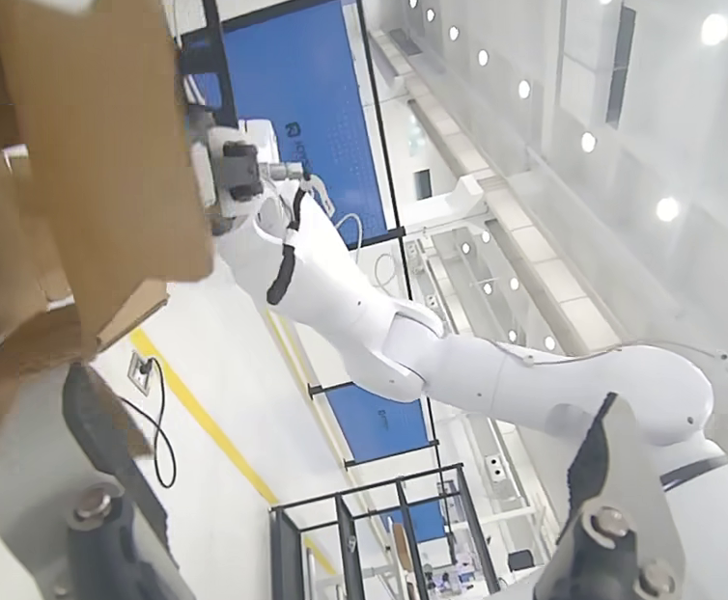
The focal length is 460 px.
The spot at pixel (604,224) has a depth from the camera of 17.4 feet.
From the lens, the spot at pixel (210,334) is about 7.7 feet away.
From the spot at pixel (604,224) to the spot at pixel (364,147) it is 11.5 feet.
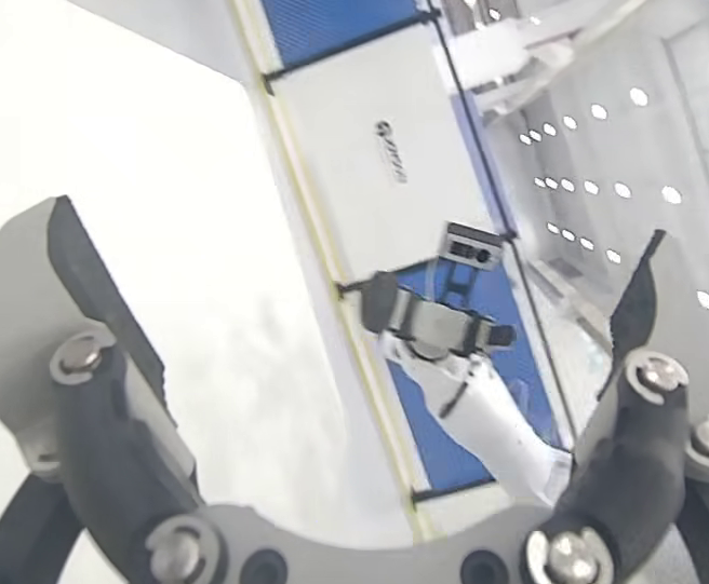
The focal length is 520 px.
The spot at pixel (596,181) has a depth from the camera of 22.1 feet.
From the lens, the spot at pixel (322,231) is about 10.8 feet away.
From the spot at pixel (492,5) to the spot at pixel (349,97) it is 13.9 feet.
